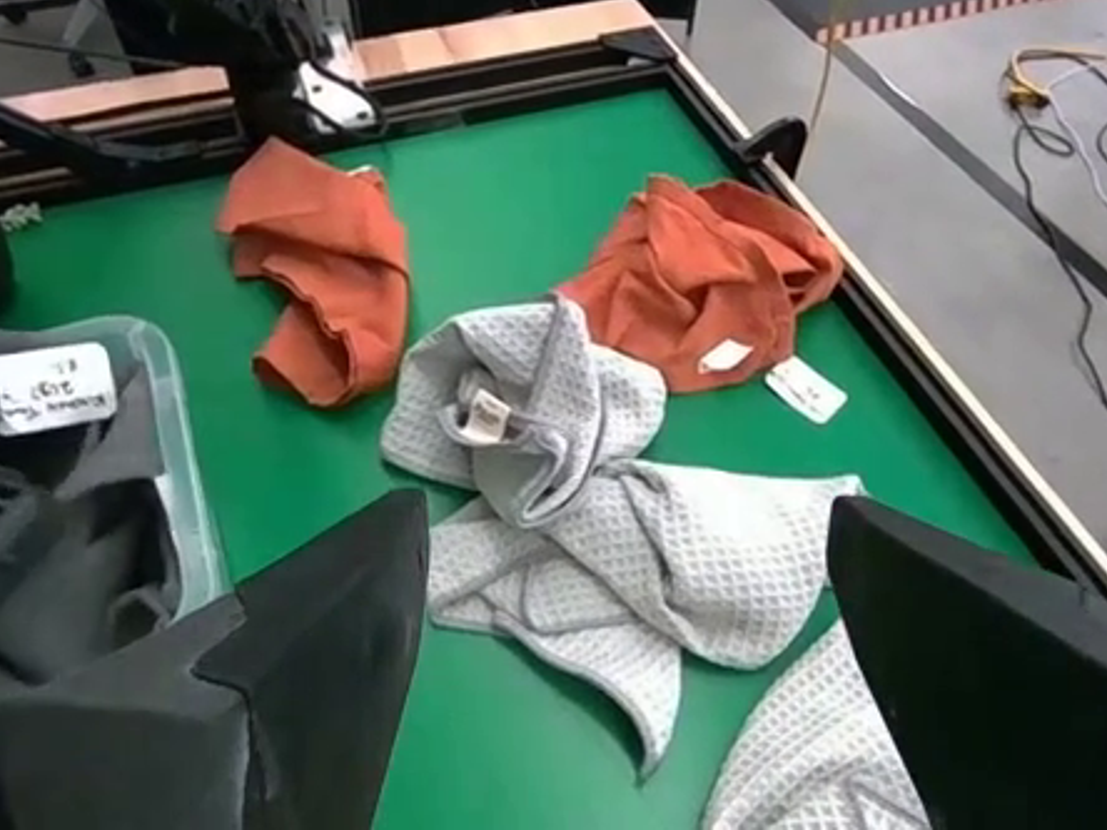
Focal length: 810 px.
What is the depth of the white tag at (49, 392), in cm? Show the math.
Physical size ≈ 3.5 cm
Opposite edges: (41, 349), (57, 427)
Apparent size = √((57 - 41)² + (427 - 349)²) = 80 px
Distance from the camera = focal length · physical size / apparent size = 810 · 3.5 / 80 = 35.4 cm
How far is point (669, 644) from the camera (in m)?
0.436
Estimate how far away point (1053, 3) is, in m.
2.795
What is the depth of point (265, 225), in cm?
58.8
